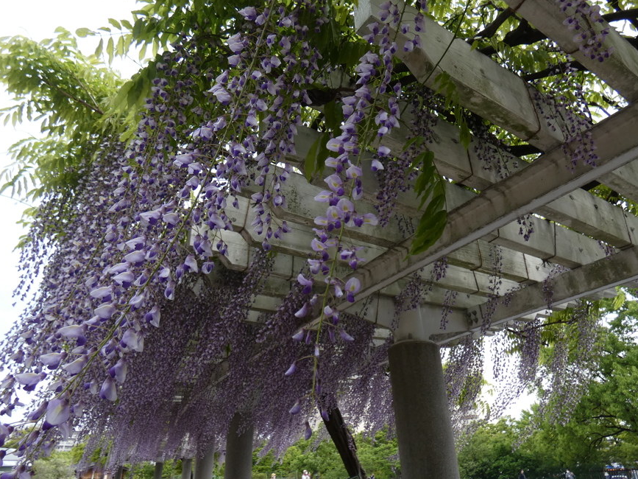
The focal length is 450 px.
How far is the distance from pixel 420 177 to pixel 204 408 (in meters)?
7.52

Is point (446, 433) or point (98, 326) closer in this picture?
point (98, 326)

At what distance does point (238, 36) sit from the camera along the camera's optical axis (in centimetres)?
162

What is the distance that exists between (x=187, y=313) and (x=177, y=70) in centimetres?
270

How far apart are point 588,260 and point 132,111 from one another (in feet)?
13.0

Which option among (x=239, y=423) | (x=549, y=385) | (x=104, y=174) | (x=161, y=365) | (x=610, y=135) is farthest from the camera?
(x=239, y=423)

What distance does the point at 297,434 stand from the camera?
7593mm

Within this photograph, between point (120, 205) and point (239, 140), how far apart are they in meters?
0.83

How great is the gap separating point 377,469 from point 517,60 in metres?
18.6

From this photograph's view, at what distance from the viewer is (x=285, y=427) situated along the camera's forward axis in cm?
659

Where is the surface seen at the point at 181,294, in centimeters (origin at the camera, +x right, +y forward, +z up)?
(-131, 430, -52)

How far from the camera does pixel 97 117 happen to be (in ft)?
10.6

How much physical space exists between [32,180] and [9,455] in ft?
10.8

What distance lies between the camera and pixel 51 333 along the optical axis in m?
1.99

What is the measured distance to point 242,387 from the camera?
558 cm

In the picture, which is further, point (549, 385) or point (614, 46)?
point (549, 385)

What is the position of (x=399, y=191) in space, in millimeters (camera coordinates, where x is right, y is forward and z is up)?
(481, 2733, 290)

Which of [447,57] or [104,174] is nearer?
[447,57]

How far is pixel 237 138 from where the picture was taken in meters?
1.55

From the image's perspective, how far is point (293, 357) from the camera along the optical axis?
4.50 metres

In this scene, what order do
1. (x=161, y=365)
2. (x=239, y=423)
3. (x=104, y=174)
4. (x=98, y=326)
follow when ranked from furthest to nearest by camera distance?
1. (x=239, y=423)
2. (x=161, y=365)
3. (x=104, y=174)
4. (x=98, y=326)

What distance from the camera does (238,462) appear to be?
788cm

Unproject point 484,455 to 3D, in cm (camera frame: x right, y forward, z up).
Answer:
(707, 1958, -920)
